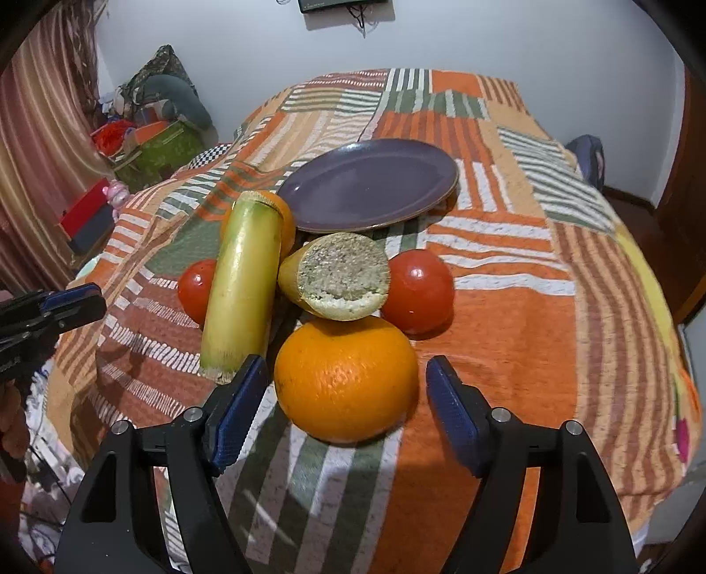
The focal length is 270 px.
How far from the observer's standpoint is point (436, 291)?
0.134 m

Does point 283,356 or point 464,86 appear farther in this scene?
point 464,86

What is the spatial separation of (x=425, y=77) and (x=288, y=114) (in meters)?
0.333

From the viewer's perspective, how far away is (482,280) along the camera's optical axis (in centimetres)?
16.5

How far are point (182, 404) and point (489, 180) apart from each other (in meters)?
0.333

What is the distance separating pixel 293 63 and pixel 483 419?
153.1 cm

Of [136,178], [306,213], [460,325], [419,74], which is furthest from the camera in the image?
[136,178]

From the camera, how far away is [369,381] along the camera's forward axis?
9.3 centimetres

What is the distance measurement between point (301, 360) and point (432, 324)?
0.075m

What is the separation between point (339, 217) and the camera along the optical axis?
24.4cm

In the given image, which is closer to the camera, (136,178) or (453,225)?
(453,225)

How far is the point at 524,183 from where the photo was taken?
233 mm

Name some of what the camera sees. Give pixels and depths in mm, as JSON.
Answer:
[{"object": "green bag", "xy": [163, 146], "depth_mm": 1090}, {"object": "bedspread", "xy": [551, 309], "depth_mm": 140}]

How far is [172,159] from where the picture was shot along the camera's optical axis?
3.860 feet

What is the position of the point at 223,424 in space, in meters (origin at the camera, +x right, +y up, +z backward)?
(-0.037, -0.040, -0.071)

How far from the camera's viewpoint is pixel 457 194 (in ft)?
0.769

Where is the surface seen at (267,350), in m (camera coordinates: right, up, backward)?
(-0.048, -0.035, -0.162)

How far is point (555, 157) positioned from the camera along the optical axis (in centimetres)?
30.1
